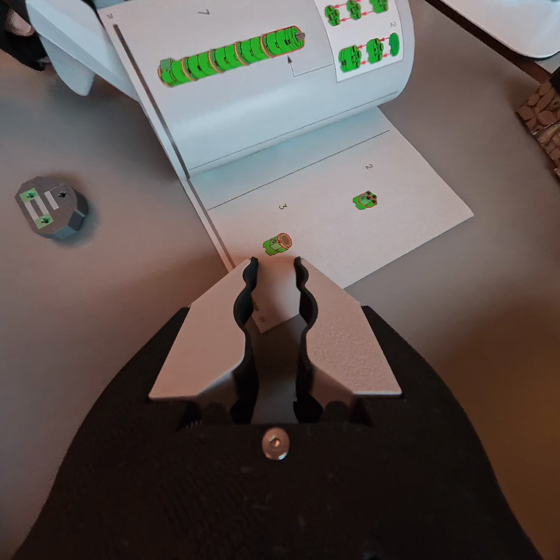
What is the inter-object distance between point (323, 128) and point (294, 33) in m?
0.066

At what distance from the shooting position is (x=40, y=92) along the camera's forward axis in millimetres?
196

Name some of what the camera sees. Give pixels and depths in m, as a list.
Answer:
- small grey lego assembly (51,209): 0.152 m

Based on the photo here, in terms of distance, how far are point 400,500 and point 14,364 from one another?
0.195m

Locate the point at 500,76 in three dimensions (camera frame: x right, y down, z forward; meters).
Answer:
(0.204, -0.188, 0.217)

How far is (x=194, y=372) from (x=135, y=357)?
21mm

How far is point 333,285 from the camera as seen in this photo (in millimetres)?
108

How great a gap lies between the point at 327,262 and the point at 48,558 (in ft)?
0.492

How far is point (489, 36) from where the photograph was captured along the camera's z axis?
0.236 meters

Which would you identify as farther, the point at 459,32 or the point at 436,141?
the point at 459,32

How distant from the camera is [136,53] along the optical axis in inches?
4.76

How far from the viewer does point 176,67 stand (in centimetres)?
12.4

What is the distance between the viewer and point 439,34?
0.233 meters

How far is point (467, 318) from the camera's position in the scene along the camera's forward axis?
0.149 metres

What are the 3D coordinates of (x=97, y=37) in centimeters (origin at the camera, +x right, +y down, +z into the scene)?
(-9.4, -12.6, 12.2)

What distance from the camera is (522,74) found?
0.719 ft

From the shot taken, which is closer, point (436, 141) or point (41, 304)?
point (41, 304)

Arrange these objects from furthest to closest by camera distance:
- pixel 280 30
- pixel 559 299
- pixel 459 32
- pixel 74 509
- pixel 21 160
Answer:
pixel 459 32 → pixel 21 160 → pixel 559 299 → pixel 280 30 → pixel 74 509
